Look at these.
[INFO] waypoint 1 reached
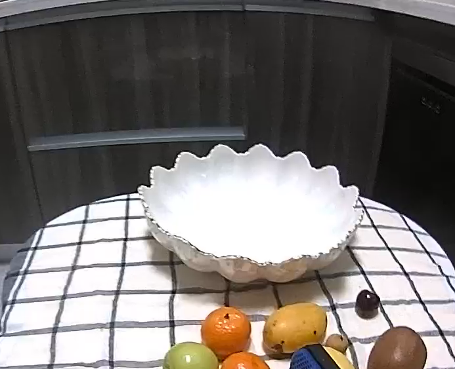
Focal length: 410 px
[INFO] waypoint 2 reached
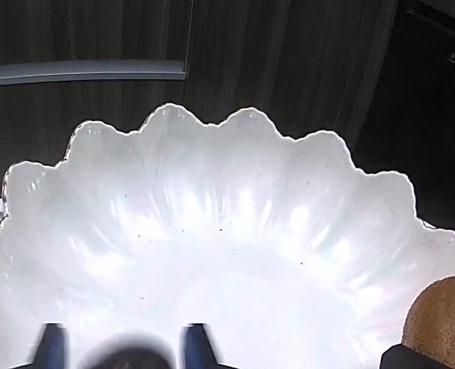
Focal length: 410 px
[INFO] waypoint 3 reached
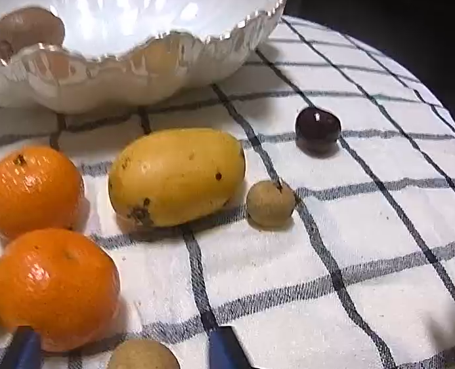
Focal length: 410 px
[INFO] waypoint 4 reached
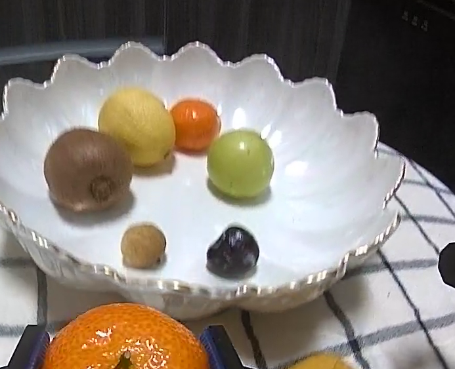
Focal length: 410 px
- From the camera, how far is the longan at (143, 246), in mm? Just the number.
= 220
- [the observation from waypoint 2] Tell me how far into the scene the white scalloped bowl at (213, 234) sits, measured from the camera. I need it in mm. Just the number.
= 285
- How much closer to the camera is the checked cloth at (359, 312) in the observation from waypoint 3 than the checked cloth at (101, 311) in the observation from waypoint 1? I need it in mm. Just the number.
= 237
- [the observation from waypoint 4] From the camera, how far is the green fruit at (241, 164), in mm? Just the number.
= 277
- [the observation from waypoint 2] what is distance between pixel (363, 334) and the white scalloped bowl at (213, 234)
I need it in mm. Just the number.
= 125
